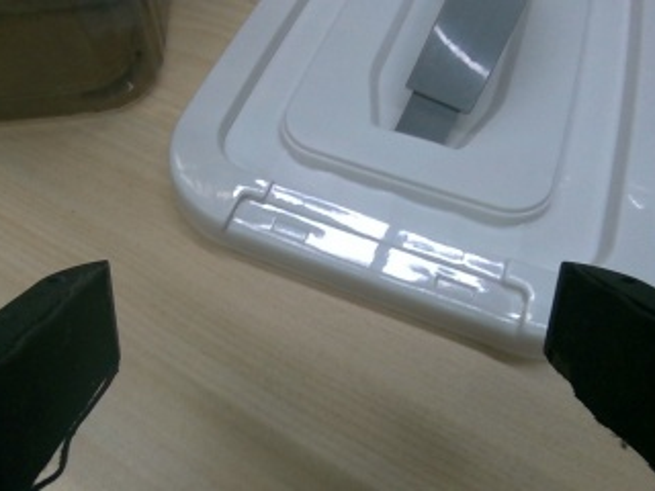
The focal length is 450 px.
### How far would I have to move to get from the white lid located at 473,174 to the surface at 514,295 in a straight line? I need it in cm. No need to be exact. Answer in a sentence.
A straight line from the white lid located at 473,174 to the surface at 514,295 would be 4 cm long.

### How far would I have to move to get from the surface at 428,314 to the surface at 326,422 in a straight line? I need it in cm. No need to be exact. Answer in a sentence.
A straight line from the surface at 428,314 to the surface at 326,422 would be 5 cm long.

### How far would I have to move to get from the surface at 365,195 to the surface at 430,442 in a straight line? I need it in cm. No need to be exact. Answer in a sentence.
A straight line from the surface at 365,195 to the surface at 430,442 would be 8 cm long.

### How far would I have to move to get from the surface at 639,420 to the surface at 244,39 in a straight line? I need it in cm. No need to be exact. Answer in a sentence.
A straight line from the surface at 639,420 to the surface at 244,39 would be 18 cm long.

